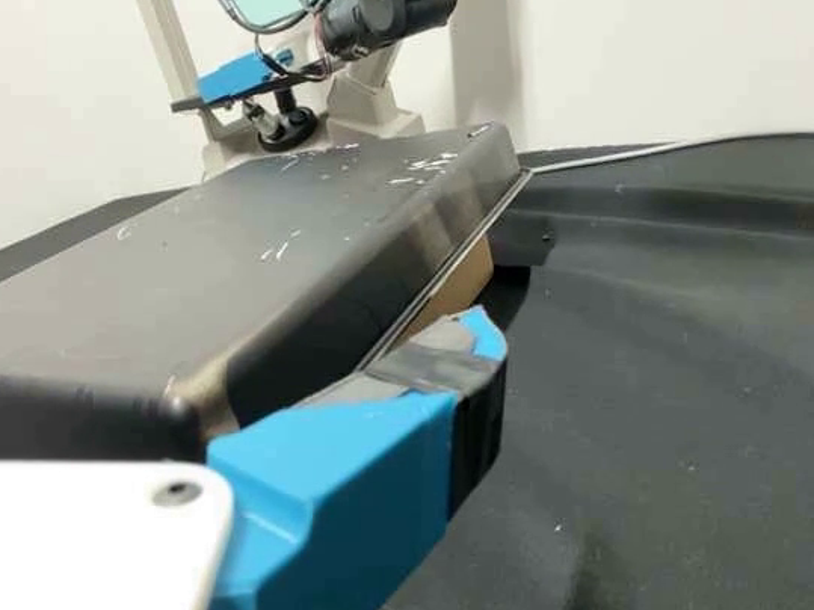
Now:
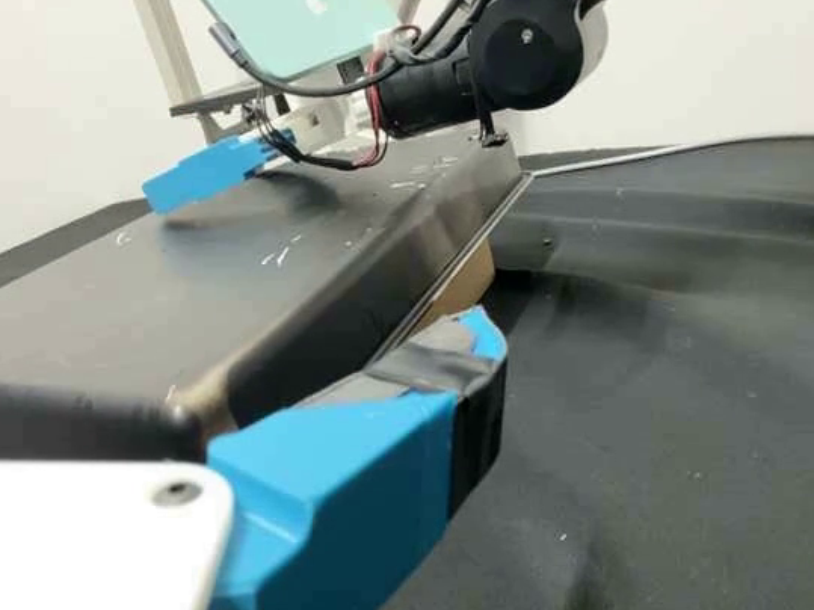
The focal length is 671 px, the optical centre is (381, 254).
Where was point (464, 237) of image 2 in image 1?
[462, 233]
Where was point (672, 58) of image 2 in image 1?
[672, 56]
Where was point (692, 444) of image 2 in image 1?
[688, 438]
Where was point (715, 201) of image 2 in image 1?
[713, 198]
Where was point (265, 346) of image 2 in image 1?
[263, 339]
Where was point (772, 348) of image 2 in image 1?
[769, 343]
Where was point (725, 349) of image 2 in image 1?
[722, 345]
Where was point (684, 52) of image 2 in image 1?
[684, 49]
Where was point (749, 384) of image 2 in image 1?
[746, 379]
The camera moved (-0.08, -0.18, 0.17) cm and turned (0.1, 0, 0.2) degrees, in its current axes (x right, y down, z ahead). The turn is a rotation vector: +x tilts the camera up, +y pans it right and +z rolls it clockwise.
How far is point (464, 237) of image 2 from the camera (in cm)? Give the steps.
Match in image 1: (462, 233)
Lens distortion: small
Corrected for the turn = (462, 233) rotated by (-0.1, 0, -0.2) degrees = (462, 234)
Parallax in y = 234 - 237 = -3 px, too small to triangulate
Estimated depth ≈ 39.4 cm
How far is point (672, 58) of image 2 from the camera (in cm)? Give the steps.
Match in image 1: (672, 56)
Lens distortion: small
Corrected for the turn = (672, 56) rotated by (-0.1, 0, -0.2) degrees = (671, 56)
Parallax in y = 56 - 58 = -2 px, too small to triangulate
Estimated depth ≈ 69.7 cm
